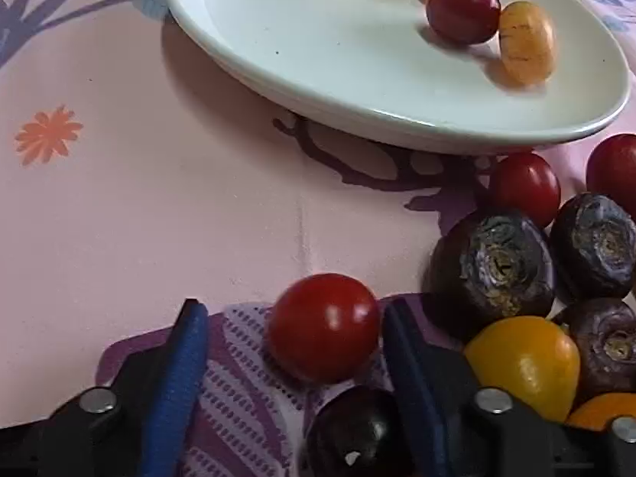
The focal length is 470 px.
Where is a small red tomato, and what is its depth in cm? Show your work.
Location: (323, 329)
Endpoints: (317, 383), (328, 273)
Size in pixels = sqrt((328 - 317)^2 + (383 - 273)^2) = 111 px
True size: about 2.9 cm
Distance from the camera = focal length * true size / size in pixels = 470 * 2.9 / 111 = 12.3 cm
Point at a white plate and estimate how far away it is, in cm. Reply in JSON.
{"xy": [353, 60], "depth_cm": 22.1}
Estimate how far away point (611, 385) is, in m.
0.108
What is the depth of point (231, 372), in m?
0.127
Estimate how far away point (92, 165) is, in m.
0.172
